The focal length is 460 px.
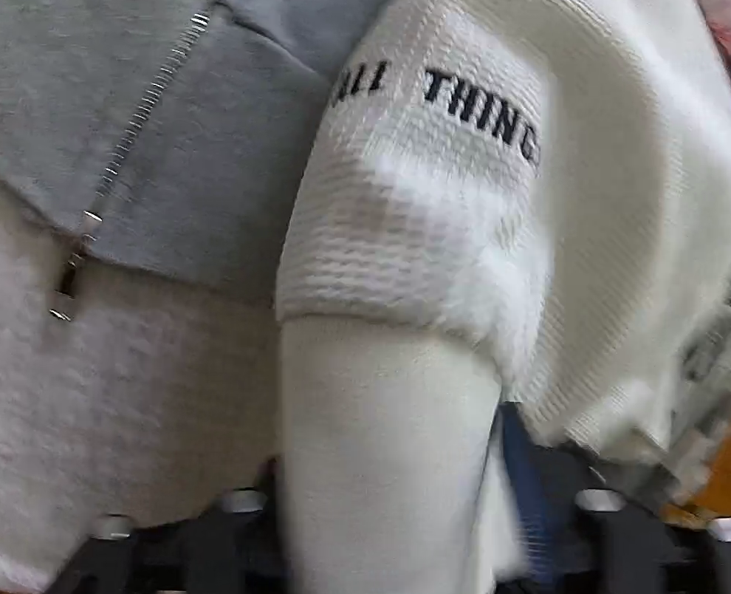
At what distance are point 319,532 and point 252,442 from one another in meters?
0.09

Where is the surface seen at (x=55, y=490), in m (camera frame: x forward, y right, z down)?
(0.126, -0.115, 0.068)

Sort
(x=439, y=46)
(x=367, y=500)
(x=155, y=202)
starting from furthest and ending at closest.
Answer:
(x=155, y=202) → (x=439, y=46) → (x=367, y=500)

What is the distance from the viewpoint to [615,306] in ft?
0.46

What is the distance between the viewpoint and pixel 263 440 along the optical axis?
0.17 meters

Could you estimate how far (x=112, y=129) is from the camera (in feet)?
0.38

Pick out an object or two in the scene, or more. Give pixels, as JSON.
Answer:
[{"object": "grey zip hoodie", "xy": [76, 9]}, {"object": "white knit sweater", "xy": [496, 179]}]

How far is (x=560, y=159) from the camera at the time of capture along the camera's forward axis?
0.442 ft

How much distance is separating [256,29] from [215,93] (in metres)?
0.03

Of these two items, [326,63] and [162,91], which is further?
[326,63]

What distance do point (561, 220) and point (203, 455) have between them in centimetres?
15.5

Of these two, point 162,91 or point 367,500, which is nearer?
point 367,500

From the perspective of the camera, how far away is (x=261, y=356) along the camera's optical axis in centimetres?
16.6

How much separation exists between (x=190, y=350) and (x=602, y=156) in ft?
0.52

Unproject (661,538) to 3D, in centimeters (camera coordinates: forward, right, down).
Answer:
(6.0, 5.2, 4.4)

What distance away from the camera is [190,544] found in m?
0.07

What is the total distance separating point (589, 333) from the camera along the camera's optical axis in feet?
0.47

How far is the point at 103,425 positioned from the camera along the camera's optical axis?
0.14 m
